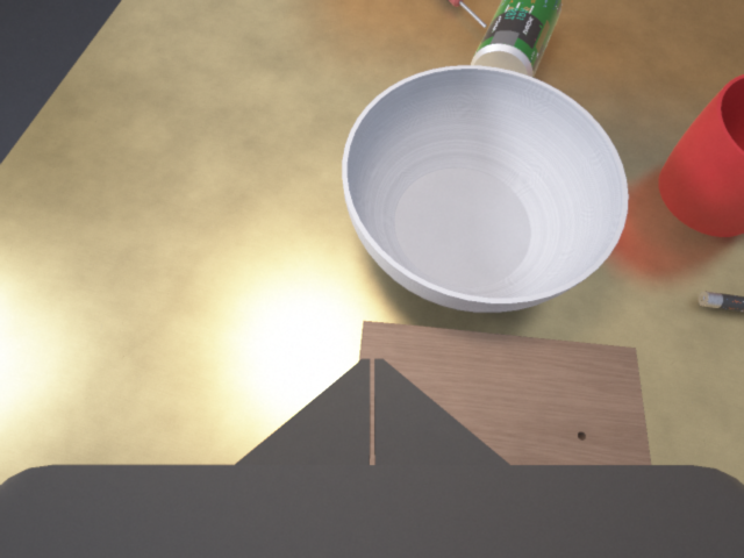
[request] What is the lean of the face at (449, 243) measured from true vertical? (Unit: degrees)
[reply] 90
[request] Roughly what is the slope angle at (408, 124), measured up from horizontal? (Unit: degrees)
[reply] 64
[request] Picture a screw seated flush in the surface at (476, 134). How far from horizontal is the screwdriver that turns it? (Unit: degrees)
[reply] 37
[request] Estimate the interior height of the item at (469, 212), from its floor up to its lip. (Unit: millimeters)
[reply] 84
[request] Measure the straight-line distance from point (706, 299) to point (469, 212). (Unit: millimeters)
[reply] 223
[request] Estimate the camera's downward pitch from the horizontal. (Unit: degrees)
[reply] 66
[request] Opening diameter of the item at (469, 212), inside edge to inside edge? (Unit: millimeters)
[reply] 217
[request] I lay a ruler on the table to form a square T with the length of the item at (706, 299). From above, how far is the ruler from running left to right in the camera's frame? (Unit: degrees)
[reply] 85
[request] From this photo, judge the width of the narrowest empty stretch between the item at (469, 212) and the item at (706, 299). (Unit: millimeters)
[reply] 126
